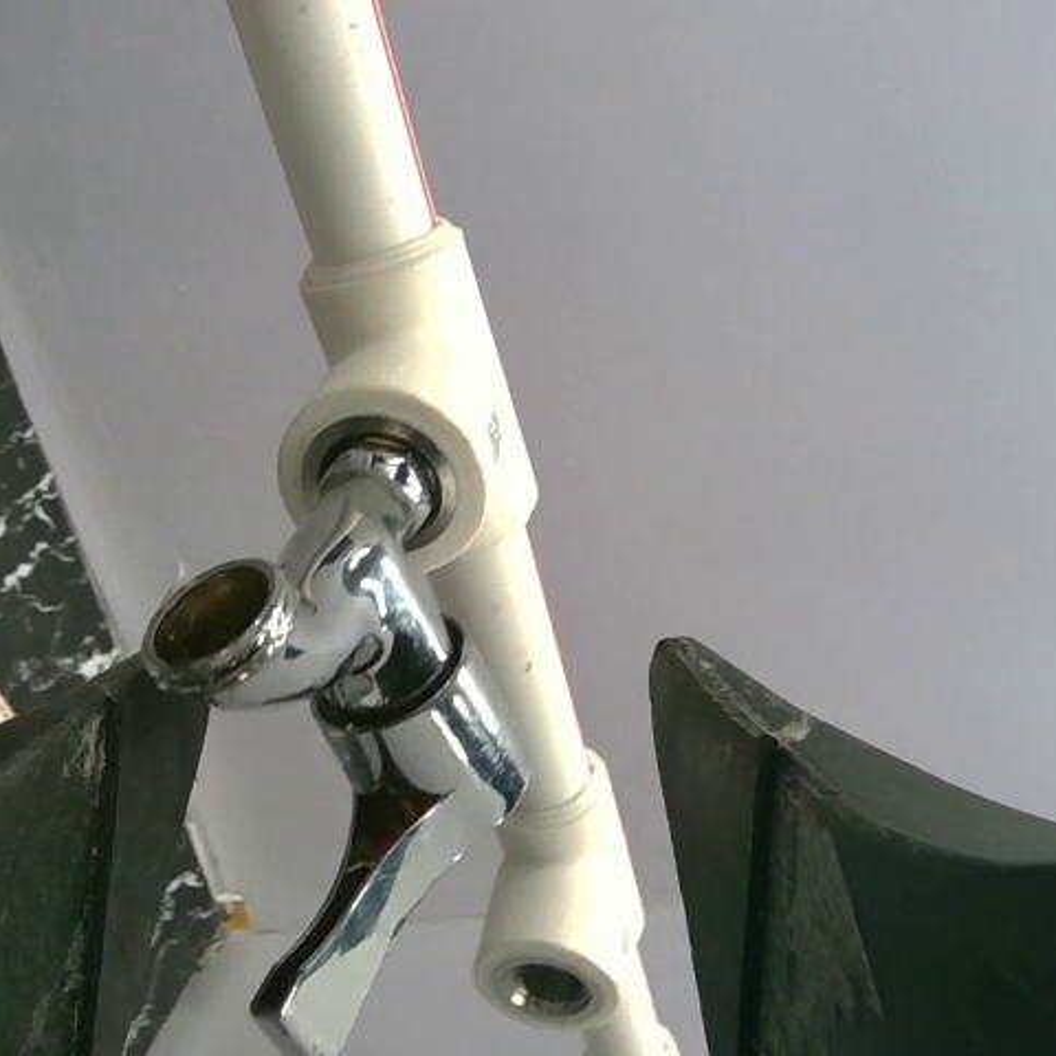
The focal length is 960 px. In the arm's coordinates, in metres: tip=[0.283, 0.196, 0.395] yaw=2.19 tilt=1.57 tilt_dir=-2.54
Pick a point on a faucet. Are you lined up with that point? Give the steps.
Faucet: at (359, 658)
Where the gripper would land, going straight down: (424, 650)
Gap right in the image ≈ -0.011 m
Gap up in the image ≈ -0.007 m
Image right, in the arm's axes = (cos(yaw), sin(yaw)) = (cos(2.19), sin(2.19)) = (-0.580, 0.814)
Image up, in the arm's axes = (-sin(yaw), cos(yaw)) = (-0.814, -0.580)
Move = gap right * image right + gap up * image up = -0.011 * (-0.580, 0.814) + (-0.007) * (-0.814, -0.580) = (0.012, -0.005) m
Target = tip + move = (0.283, 0.196) + (0.012, -0.005) = (0.295, 0.191) m
Length of the move = sqrt(0.012^2 + (-0.005)^2) = 0.013 m
Lined up (within 0.02 m)? 0.013 < 0.02, so yes
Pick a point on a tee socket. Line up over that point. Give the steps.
Tee socket: at (421, 421)
Where the gripper would land, going straight down: (424, 650)
Gap right in the image ≈ -0.012 m
Gap up in the image ≈ 0.038 m
Image right, in the arm's axes = (cos(yaw), sin(yaw)) = (cos(2.19), sin(2.19)) = (-0.580, 0.814)
Image up, in the arm's axes = (-sin(yaw), cos(yaw)) = (-0.814, -0.580)
Move = gap right * image right + gap up * image up = -0.012 * (-0.580, 0.814) + 0.038 * (-0.814, -0.580) = (-0.024, -0.032) m
Target = tip + move = (0.283, 0.196) + (-0.024, -0.032) = (0.259, 0.164) m
Length of the move = sqrt((-0.024)^2 + (-0.032)^2) = 0.040 m
Lined up before moving (within 0.02 m)? 0.040 >= 0.02, so no
